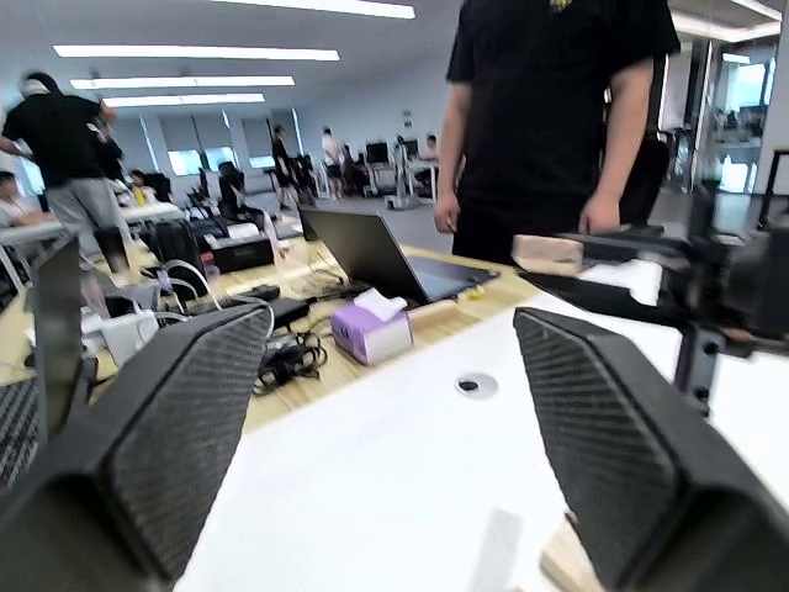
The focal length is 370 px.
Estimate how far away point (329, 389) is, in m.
0.566
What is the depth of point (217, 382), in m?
0.074
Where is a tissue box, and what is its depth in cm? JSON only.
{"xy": [374, 339], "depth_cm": 59.5}
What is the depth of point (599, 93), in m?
0.893
